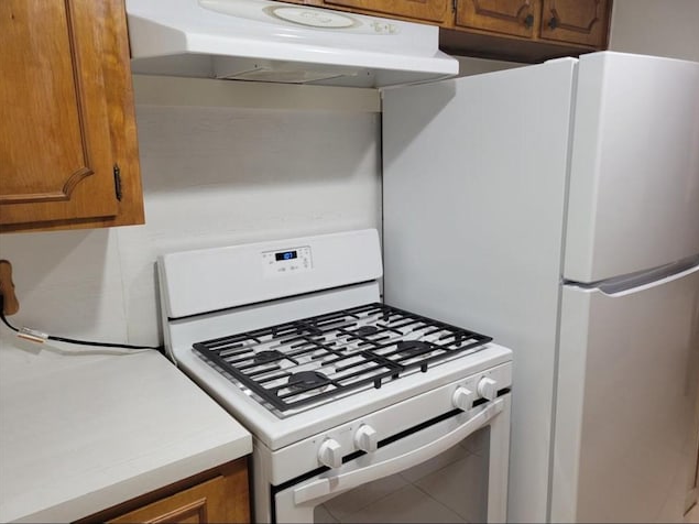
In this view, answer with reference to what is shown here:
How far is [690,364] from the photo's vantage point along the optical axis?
5.19 ft

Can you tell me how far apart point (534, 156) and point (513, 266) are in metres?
0.28

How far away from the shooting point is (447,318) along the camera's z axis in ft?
5.26

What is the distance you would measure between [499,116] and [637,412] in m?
0.88

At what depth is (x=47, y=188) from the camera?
972mm

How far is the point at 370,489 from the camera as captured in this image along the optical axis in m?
1.27

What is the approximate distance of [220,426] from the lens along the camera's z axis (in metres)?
1.02

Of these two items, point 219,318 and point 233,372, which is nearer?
point 233,372

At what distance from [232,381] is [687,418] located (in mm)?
1384

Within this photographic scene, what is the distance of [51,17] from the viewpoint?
0.94 meters

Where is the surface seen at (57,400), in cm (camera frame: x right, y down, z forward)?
(-63, 30, 115)

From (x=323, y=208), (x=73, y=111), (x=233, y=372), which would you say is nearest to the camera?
(x=73, y=111)

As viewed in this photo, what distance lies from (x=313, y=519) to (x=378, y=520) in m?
0.36

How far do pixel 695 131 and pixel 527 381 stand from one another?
30.4 inches

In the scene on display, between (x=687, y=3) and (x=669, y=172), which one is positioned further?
(x=687, y=3)

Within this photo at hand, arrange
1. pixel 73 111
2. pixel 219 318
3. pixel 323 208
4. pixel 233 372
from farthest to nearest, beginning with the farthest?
pixel 323 208 → pixel 219 318 → pixel 233 372 → pixel 73 111

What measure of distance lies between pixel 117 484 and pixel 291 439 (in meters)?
0.30

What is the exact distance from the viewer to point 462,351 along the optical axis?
1344 millimetres

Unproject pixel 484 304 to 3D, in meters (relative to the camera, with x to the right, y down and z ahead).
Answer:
(0.37, 0.12, 1.48)

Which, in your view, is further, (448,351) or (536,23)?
(536,23)

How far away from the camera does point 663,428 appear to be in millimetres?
1547

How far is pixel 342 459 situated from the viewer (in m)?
1.08

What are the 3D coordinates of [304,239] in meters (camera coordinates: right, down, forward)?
(-0.13, -0.07, 1.59)
